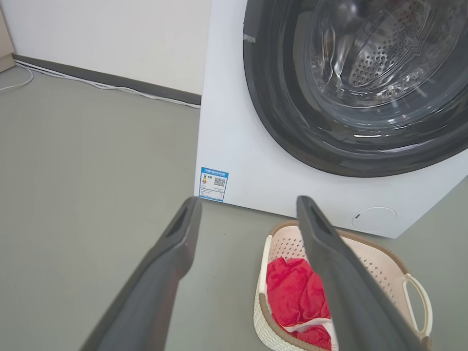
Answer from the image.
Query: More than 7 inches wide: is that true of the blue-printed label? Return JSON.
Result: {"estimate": false}
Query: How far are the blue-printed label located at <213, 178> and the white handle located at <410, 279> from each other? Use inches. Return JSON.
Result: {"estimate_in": 19.7}
